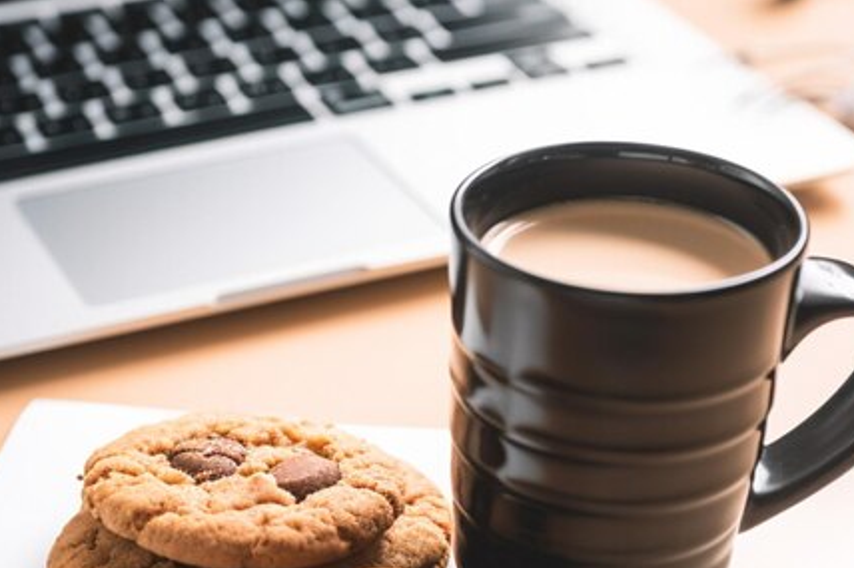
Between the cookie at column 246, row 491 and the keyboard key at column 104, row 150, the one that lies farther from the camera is the keyboard key.
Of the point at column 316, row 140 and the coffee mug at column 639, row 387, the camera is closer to the coffee mug at column 639, row 387.
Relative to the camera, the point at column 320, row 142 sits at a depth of 66.6 cm.
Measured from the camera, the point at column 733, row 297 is 44.0 cm away.
